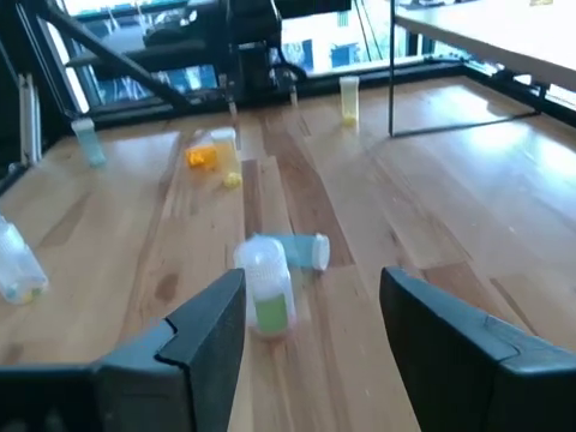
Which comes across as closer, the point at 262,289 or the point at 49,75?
the point at 262,289

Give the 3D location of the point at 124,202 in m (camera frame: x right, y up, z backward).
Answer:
(-0.189, 0.016, -0.445)

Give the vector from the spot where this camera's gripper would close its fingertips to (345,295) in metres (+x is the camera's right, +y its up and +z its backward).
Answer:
(0.033, -0.039, -0.174)

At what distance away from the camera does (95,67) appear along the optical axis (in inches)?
26.55

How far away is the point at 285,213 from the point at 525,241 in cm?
20.8

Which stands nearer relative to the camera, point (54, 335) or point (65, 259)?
point (54, 335)

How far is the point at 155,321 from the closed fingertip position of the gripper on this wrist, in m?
0.211

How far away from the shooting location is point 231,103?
2.180 ft

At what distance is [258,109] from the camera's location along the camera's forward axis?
2.186 feet

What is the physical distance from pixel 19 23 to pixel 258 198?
1.606ft

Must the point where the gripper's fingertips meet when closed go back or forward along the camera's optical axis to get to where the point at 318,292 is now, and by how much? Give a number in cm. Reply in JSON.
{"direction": "forward", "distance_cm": 18.1}

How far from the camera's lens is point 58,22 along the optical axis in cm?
58.1

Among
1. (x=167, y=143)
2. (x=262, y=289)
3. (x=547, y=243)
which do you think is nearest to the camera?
(x=262, y=289)

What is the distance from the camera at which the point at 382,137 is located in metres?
0.512

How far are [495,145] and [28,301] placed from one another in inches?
19.88

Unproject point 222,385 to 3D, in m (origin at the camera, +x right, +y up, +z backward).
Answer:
(-0.013, -0.034, -0.077)

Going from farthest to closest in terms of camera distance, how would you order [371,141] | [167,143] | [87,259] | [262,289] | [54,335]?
[167,143], [371,141], [87,259], [54,335], [262,289]

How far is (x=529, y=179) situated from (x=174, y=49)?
0.855m

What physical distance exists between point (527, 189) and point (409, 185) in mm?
108

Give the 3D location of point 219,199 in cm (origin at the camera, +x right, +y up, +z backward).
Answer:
(-7.5, 1.8, -42.3)

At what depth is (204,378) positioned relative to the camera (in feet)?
0.214

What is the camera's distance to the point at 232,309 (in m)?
0.083

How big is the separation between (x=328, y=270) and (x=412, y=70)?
0.533 m

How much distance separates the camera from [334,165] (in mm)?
461

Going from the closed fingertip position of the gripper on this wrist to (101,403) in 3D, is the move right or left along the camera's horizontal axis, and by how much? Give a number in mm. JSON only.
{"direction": "left", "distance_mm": 26}

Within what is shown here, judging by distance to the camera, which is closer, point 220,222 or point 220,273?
point 220,273

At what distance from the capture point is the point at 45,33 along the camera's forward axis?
1.979 feet
